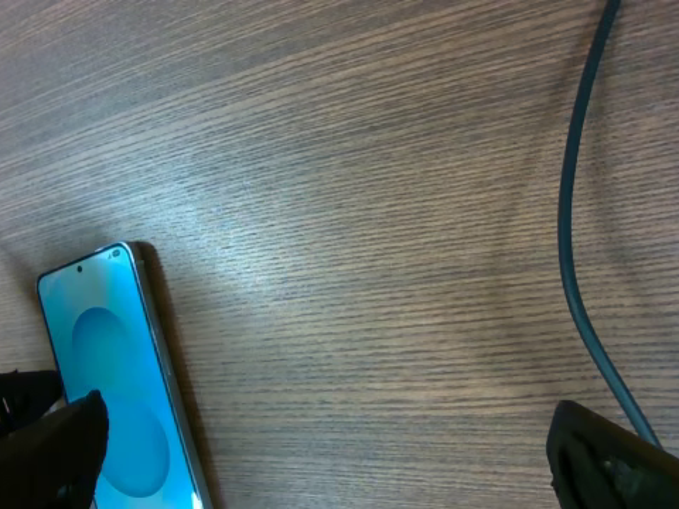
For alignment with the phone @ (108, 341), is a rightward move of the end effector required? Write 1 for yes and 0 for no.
0

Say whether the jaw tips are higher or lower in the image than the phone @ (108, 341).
lower

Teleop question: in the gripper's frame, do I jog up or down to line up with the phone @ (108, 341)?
down

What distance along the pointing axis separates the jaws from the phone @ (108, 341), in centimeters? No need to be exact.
11 centimeters

